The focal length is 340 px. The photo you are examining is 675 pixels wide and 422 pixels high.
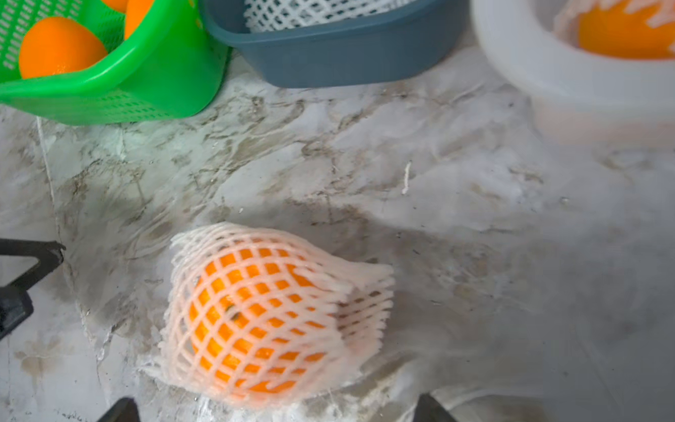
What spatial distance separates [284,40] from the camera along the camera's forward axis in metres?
0.18

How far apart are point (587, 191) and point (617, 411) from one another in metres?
0.09

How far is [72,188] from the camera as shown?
0.942ft

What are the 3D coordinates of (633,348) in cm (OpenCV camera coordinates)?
(12.2, 5.4, 16.8)

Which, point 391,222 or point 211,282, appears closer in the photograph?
point 211,282

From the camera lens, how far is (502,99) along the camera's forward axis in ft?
0.69

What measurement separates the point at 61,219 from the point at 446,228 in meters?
0.33

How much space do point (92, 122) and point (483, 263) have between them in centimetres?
32.5

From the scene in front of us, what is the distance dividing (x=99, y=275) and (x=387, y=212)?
0.23m

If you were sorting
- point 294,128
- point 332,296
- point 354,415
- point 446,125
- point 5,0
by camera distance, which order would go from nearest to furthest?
1. point 332,296
2. point 354,415
3. point 446,125
4. point 294,128
5. point 5,0

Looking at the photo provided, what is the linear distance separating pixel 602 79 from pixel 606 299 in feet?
0.38

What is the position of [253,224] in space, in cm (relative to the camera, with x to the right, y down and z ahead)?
(-5.9, 0.9, 22.8)

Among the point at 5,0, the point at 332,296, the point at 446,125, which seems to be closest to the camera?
the point at 332,296

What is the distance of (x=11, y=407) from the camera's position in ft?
0.79

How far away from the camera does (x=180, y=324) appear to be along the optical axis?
0.505 feet

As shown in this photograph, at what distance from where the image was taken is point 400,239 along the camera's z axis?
20.3cm

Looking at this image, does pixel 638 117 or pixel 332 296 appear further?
pixel 332 296

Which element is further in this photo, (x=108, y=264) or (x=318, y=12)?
(x=108, y=264)

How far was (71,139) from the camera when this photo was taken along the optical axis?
30.6cm

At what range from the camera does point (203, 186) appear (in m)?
0.25

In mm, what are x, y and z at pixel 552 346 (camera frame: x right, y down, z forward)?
(95, 58, 174)

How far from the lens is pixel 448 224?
0.20m

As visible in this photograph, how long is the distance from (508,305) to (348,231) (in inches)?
3.41
